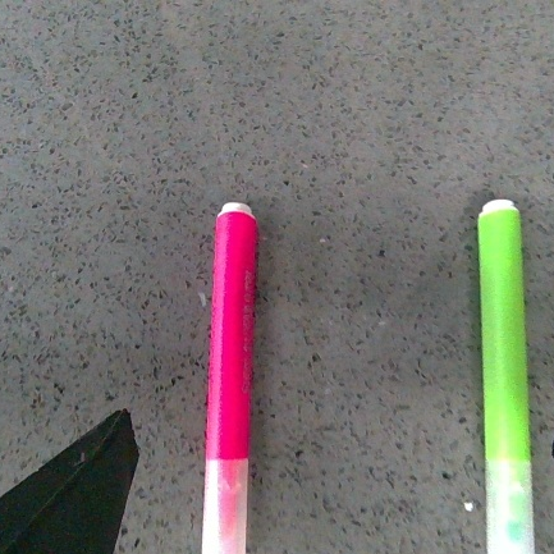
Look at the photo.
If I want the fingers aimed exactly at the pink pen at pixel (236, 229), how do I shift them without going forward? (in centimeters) 3.1 cm left, 0.0 cm up.
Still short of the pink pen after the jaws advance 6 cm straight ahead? Yes.
